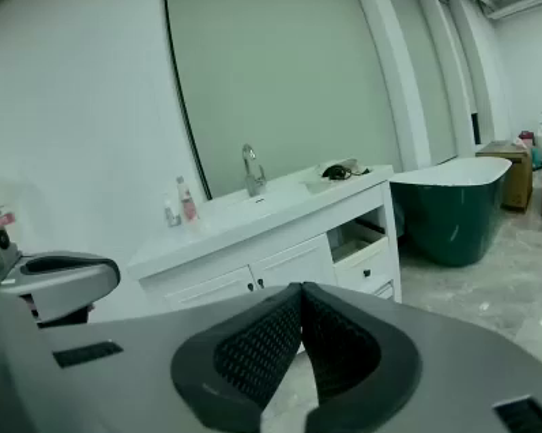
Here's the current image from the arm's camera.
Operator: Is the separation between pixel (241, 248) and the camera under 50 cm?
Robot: No
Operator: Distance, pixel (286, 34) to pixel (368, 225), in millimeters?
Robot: About 1342 mm.
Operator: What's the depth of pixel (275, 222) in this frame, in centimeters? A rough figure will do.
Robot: It's about 66 cm away.
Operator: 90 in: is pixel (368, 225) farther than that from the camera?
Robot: No
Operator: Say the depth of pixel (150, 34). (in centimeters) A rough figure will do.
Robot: It's roughly 76 cm from the lens.
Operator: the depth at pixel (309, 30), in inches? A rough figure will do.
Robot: Roughly 43 in.
